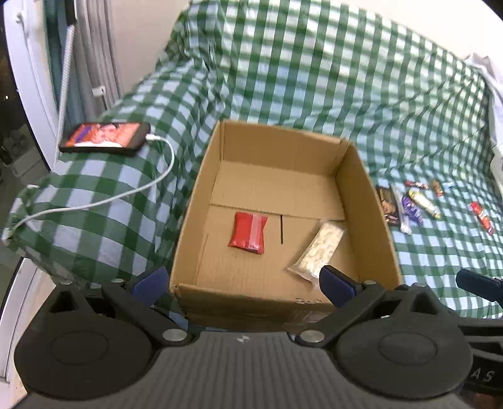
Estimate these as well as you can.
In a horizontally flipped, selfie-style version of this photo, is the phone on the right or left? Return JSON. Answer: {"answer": "right"}
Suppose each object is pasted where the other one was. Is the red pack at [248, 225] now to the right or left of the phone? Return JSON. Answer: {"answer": "left"}
